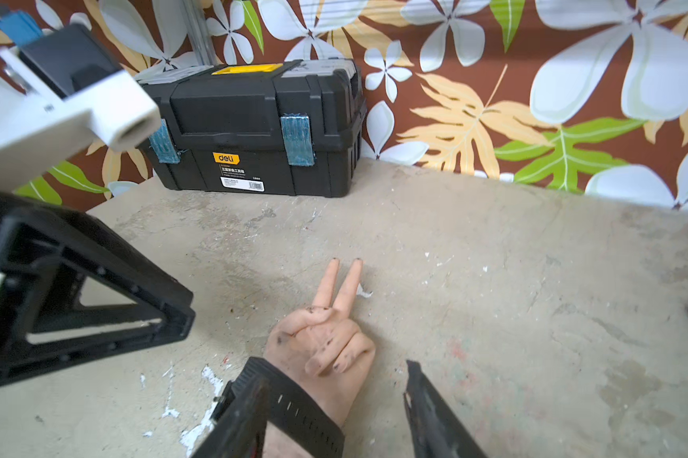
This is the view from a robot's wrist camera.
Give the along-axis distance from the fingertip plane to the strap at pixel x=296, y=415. In the pointing direction, the distance still to close between the jaws and the strap at pixel x=296, y=415 is 0.033 m.
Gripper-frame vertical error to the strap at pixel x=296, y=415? The gripper's vertical error to the strap at pixel x=296, y=415, expressed in its own frame, is 0.069 m down.
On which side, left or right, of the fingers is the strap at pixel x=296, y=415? Relative to my fingers, the strap at pixel x=296, y=415 is on my left.
